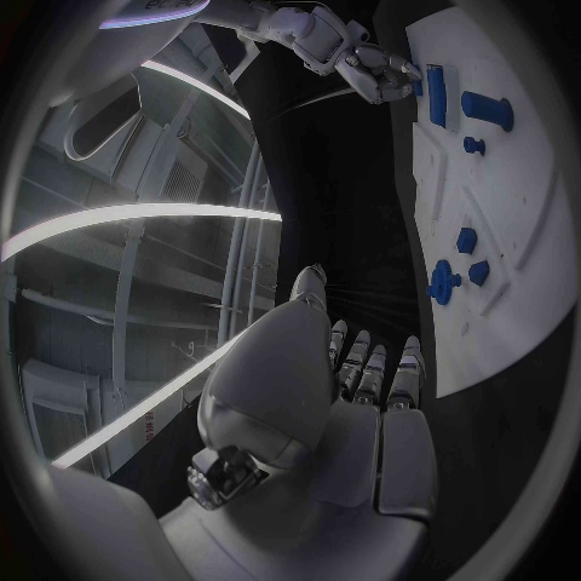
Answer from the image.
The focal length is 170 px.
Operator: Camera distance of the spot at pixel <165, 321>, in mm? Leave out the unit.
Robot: 2004
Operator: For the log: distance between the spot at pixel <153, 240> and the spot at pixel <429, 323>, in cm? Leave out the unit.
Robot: 265.2
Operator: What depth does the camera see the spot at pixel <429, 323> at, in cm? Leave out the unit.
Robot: 26.3
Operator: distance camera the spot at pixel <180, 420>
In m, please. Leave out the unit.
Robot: 0.715
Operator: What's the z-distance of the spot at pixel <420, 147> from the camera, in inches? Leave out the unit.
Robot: 7.8
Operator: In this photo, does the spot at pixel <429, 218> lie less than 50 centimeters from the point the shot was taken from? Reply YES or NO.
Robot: YES
